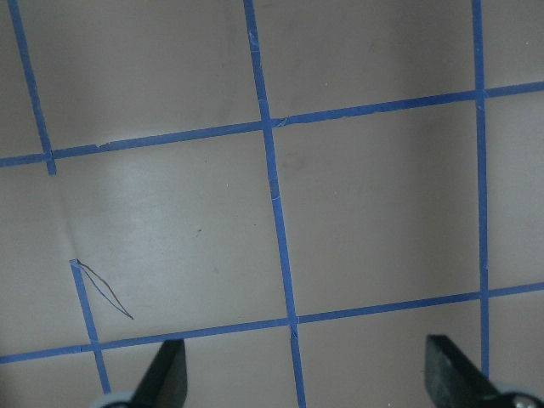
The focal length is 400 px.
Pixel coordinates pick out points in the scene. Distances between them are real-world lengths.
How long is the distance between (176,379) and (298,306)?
36.5 cm

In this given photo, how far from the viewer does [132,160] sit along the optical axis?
0.444 metres

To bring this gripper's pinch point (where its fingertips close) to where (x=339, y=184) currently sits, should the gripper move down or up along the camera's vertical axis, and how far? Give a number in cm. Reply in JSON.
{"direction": "up", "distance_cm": 8.0}

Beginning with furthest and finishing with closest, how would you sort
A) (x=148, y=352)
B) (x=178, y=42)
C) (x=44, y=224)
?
(x=148, y=352)
(x=44, y=224)
(x=178, y=42)

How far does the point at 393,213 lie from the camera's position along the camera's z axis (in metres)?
0.462

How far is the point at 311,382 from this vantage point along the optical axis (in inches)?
19.96

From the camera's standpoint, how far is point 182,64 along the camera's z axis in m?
0.423

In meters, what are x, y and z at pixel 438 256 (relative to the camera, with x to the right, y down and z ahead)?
(0.197, 0.063, 0.474)

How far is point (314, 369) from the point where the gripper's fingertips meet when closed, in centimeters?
37.7

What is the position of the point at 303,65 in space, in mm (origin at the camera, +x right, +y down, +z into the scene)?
(31, -150, 426)

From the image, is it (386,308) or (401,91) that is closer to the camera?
(401,91)

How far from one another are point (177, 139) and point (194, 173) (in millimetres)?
42

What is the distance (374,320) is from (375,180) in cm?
17.6

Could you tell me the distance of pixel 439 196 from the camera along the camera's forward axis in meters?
0.459

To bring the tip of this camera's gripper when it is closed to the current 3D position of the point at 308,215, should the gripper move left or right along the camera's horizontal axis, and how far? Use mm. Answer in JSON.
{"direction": "right", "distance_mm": 29}

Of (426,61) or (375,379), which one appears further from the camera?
(375,379)

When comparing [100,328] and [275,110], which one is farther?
[100,328]

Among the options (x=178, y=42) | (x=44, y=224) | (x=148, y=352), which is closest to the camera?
(x=178, y=42)

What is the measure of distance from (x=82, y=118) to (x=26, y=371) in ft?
1.076

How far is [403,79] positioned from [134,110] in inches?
11.62

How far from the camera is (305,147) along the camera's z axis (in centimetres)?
44.4

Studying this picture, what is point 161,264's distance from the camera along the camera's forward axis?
47.0cm

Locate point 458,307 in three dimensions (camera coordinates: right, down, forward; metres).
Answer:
(0.229, 0.128, 0.489)

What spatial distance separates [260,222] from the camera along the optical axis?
46.1cm

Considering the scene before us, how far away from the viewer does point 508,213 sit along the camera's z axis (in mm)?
465

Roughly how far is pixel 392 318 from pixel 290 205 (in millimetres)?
192

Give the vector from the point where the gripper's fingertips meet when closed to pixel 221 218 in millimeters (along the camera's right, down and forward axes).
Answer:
(-73, -40, 300)
